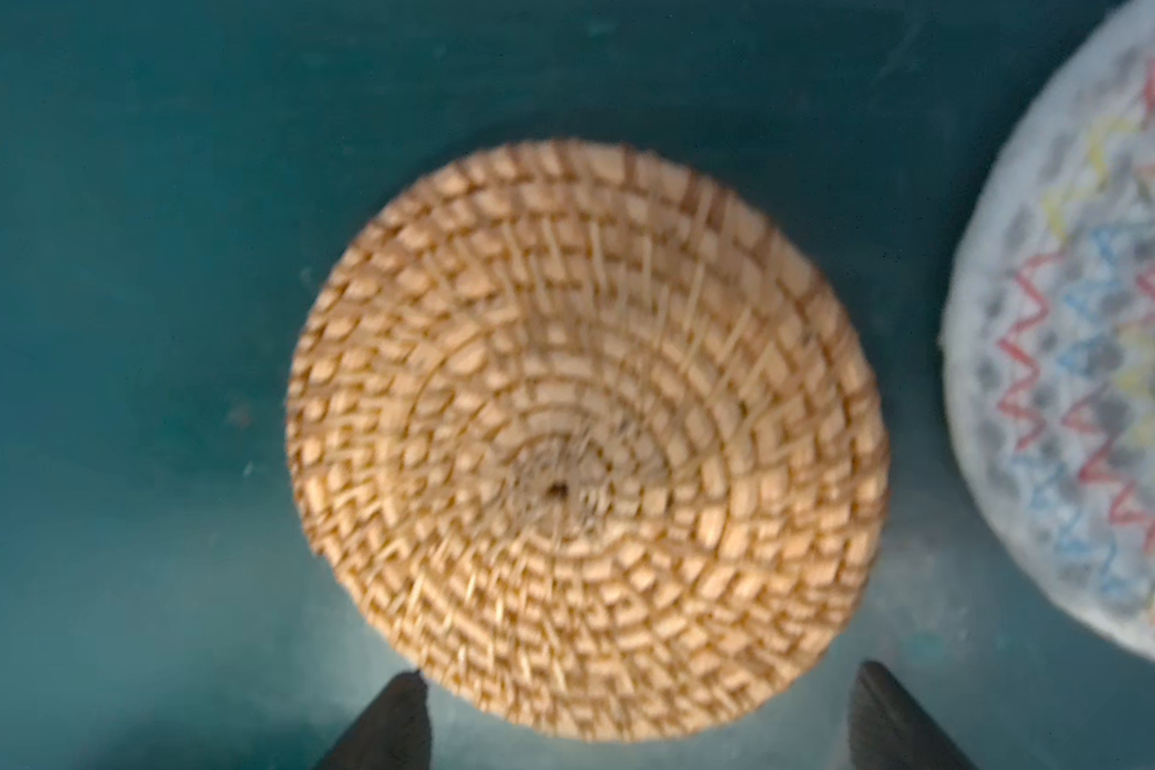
Let me know whether the orange-tan woven coaster at pixel column 587, row 442 exceeds 0.06 meters in width. Write 1 for yes and 0 for no.
=> 1
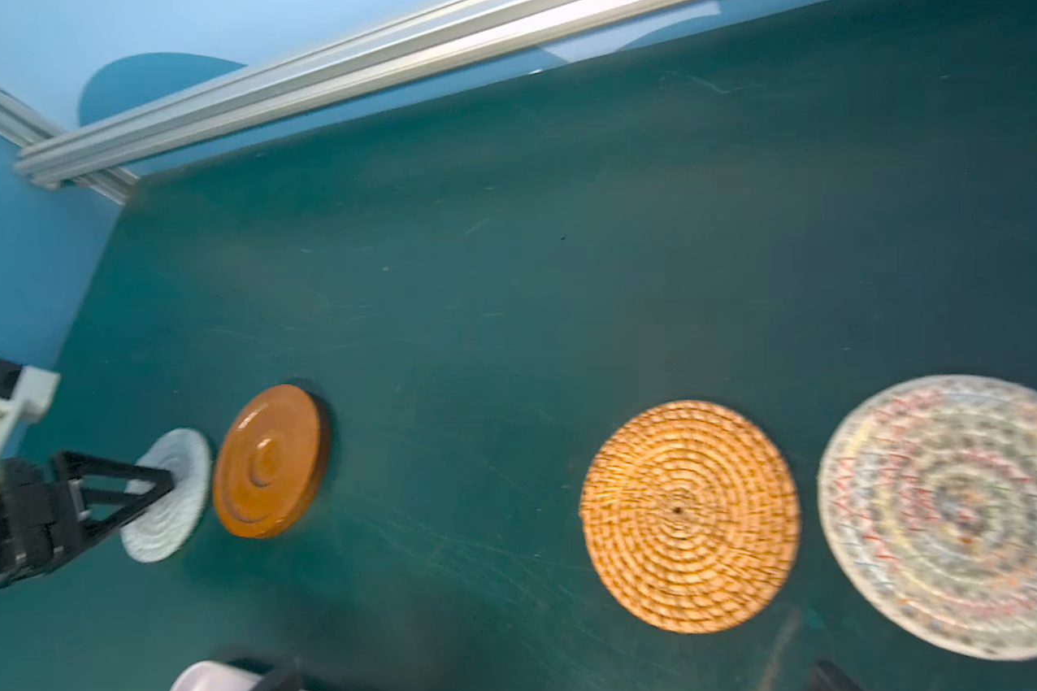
Let me know whether the woven coaster at pixel column 689, row 508 exceeds 0.044 meters in width. Write 1 for yes and 0 for no.
=> 1
